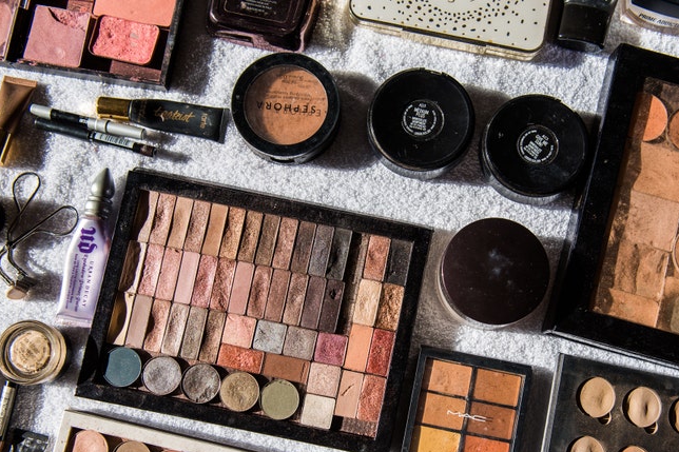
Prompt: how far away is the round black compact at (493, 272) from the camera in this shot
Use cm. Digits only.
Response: 69.4

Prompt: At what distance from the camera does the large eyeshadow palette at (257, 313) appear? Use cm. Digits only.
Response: 71.7

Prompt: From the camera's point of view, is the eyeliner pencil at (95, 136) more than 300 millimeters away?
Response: Yes

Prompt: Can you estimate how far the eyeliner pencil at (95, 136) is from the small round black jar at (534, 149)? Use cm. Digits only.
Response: 28.9

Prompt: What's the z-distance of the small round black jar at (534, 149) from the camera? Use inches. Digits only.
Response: 27.8

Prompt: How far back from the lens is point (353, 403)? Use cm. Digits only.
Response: 71.3

